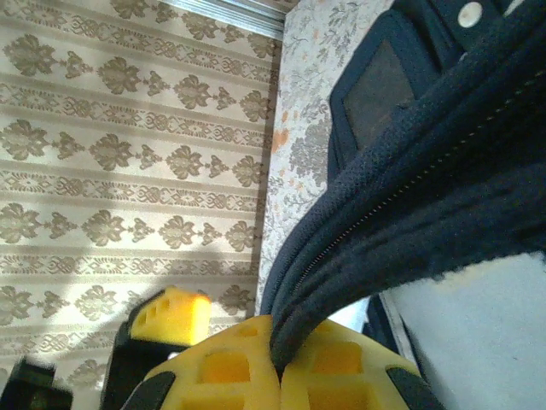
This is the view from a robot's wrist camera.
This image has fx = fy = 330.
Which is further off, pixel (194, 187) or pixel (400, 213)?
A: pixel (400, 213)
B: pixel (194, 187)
B
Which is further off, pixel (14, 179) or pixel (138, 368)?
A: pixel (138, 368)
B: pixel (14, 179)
B
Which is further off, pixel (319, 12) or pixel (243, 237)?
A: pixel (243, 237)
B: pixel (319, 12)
A
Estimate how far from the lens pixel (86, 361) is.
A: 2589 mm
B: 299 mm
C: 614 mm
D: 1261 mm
C
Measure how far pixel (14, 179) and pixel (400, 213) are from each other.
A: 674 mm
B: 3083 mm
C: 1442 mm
A
